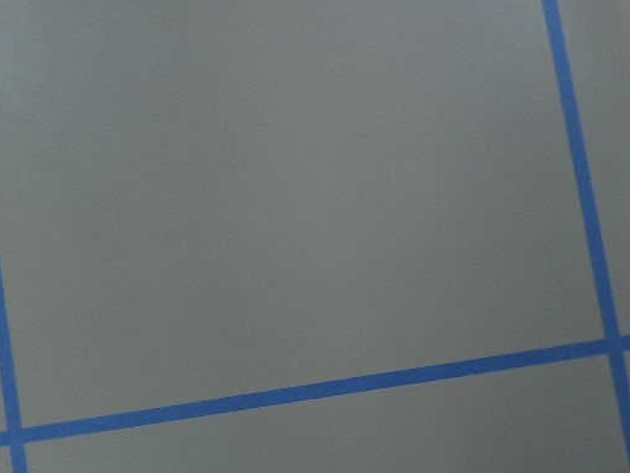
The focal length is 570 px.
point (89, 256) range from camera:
38.4 cm.
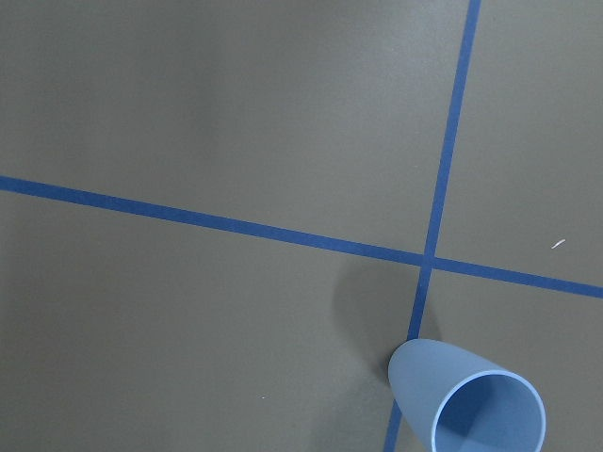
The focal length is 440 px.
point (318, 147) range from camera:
34.9 cm.
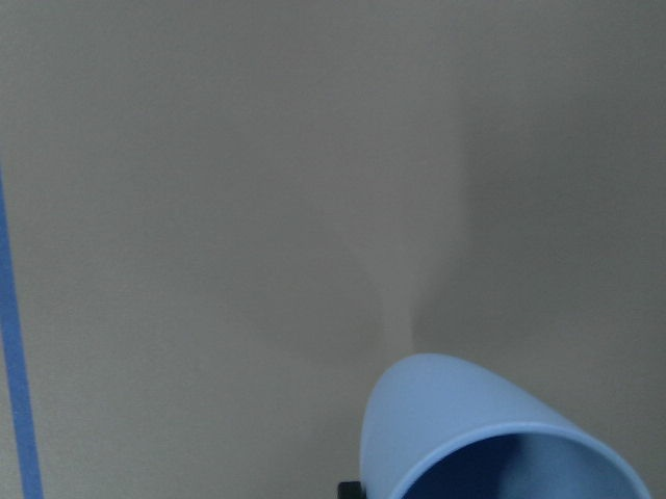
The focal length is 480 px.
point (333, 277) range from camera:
26.4 cm.
